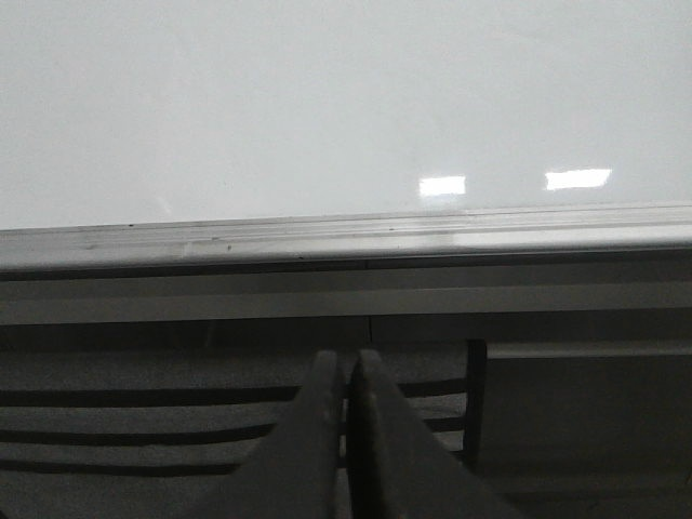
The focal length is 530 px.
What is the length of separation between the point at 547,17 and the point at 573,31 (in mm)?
13

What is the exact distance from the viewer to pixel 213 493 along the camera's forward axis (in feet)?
0.212

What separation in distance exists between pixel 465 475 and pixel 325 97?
20.5 centimetres

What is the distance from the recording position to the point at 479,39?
0.242 meters

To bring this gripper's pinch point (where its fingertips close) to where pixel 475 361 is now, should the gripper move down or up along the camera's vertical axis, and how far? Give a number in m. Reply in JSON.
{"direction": "down", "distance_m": 0.046}

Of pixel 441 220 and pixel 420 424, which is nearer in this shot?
pixel 420 424

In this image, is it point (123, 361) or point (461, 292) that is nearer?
point (461, 292)

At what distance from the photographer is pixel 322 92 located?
9.83 inches

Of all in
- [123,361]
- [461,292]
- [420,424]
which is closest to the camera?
[420,424]

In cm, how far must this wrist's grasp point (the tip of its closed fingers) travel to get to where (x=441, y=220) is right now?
14.4

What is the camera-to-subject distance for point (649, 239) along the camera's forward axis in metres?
0.237

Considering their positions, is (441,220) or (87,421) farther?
(87,421)

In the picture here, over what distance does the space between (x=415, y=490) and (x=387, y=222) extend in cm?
18.7

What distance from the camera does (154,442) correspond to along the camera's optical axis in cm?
39.9

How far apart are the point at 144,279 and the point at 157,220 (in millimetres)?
31

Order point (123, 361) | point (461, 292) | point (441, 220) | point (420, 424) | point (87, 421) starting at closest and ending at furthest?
point (420, 424) < point (441, 220) < point (461, 292) < point (123, 361) < point (87, 421)

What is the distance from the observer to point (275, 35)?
0.821 ft

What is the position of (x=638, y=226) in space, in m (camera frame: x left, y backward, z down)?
(-0.129, -0.239, -0.005)

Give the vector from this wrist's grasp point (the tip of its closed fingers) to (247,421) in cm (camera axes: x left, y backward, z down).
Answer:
(7.1, -26.6, 9.8)

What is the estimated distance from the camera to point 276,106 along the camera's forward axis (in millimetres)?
252

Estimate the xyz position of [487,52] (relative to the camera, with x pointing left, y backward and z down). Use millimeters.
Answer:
(-63, -242, -84)

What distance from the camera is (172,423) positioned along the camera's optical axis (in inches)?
15.20

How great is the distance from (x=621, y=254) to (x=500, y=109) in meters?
0.085

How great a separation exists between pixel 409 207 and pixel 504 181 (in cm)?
4.5

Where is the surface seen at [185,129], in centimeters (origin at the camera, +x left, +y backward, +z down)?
(7.7, -25.6, -5.2)

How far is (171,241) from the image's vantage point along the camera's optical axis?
256mm

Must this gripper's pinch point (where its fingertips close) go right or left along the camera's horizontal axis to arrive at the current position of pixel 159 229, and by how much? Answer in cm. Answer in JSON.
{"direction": "left", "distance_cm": 9.0}
